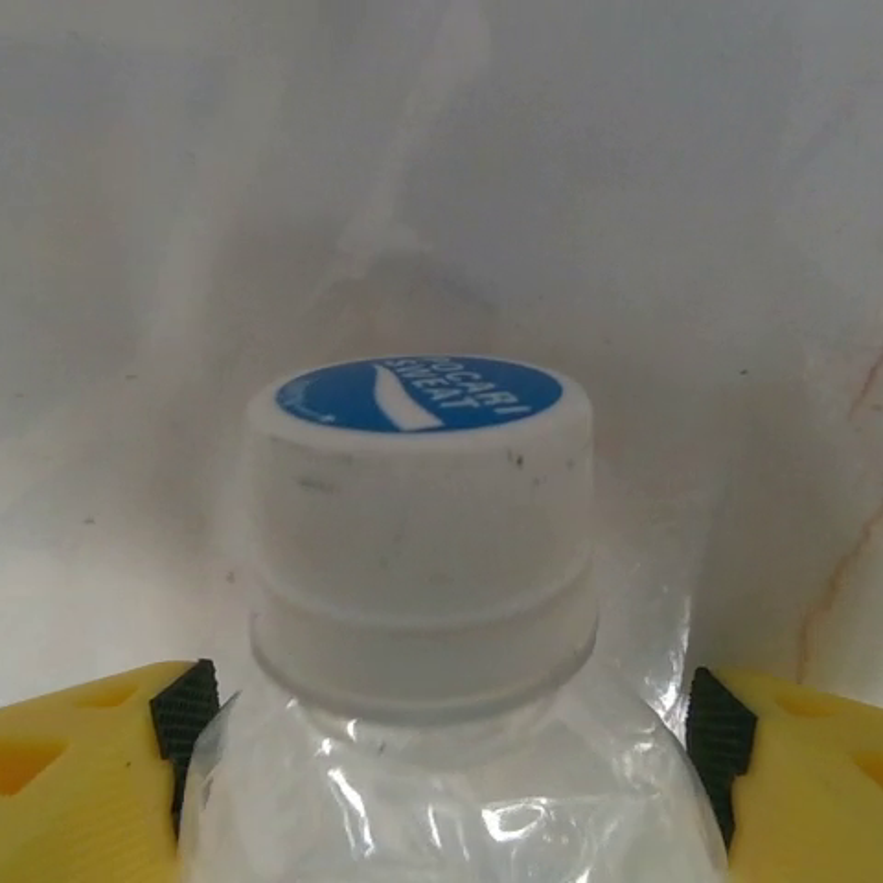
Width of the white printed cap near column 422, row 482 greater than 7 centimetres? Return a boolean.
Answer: False
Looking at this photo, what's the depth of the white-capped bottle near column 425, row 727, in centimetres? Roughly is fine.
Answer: About 7 centimetres from the camera.
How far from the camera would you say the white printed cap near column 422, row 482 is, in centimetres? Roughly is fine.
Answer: Roughly 6 centimetres.
